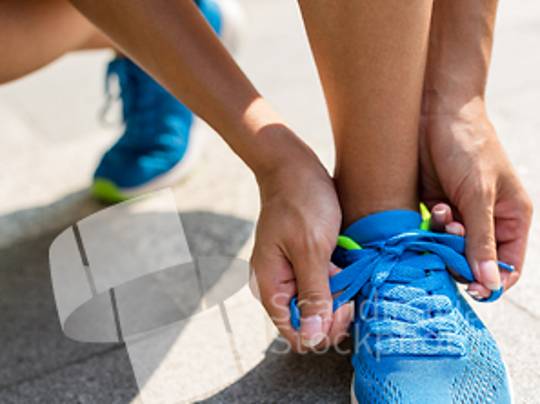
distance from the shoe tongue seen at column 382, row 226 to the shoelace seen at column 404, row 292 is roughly 5.0cm
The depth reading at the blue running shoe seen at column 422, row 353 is 69.1cm.
